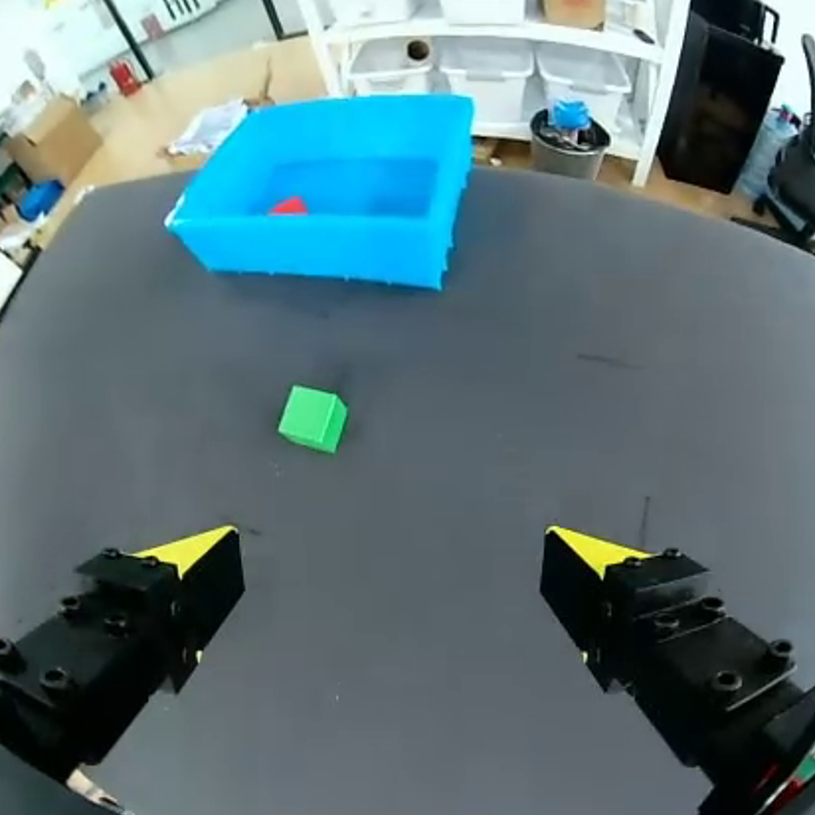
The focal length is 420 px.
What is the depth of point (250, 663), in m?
0.211
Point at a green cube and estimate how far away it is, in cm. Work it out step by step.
Pixel: (315, 418)
Endpoints: (305, 445), (323, 390)
Apparent size = √((323 - 305)² + (445 - 390)²) = 58 px
True size ≈ 3.4 cm
Distance from the camera = focal length · true size / apparent size = 420 · 3.4 / 58 = 24.6 cm
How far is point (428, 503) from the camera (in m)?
0.239
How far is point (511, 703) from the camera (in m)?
0.184
